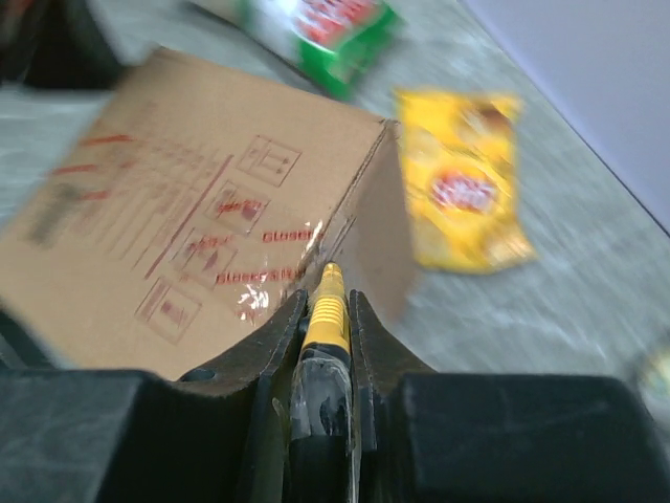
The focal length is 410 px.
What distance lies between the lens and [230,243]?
0.20 m

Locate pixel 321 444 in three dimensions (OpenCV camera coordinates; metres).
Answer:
(-0.004, 0.038, 0.079)

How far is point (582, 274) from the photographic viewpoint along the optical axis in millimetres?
557

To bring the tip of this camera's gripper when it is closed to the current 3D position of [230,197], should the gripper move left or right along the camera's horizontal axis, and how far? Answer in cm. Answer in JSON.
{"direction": "left", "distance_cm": 5.1}

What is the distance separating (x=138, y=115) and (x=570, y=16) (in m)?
0.52

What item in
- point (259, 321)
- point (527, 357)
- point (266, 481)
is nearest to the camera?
point (266, 481)

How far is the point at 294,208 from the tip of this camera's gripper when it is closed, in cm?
6.5

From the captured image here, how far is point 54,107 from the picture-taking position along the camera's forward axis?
1.609 ft

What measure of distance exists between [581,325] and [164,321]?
1.765 ft

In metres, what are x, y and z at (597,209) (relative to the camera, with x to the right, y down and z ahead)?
(0.360, -0.057, 0.577)

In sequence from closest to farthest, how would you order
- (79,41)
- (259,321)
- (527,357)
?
(259,321) → (79,41) → (527,357)

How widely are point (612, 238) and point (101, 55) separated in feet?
2.06

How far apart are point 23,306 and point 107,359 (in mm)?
62

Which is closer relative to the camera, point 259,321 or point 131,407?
point 131,407

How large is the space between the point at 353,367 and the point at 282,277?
108mm

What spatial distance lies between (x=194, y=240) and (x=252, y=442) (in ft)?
0.53

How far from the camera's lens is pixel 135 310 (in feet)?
0.65

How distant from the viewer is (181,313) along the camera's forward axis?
19.3cm

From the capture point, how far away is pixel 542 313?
0.54 meters

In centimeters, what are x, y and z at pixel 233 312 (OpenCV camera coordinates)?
(-5.0, 2.9, 18.8)

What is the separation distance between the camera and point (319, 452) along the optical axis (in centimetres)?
7.8

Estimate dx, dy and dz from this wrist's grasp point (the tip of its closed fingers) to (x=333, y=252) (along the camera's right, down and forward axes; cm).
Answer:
(0.1, -1.7, 5.8)

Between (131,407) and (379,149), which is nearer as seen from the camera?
(131,407)

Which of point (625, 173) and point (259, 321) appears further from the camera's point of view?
point (625, 173)

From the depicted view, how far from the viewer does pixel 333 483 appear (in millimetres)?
77

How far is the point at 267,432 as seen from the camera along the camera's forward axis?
0.215 feet

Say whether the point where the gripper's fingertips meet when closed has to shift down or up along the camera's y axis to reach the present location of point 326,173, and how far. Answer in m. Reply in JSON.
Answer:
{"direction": "up", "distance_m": 0.055}
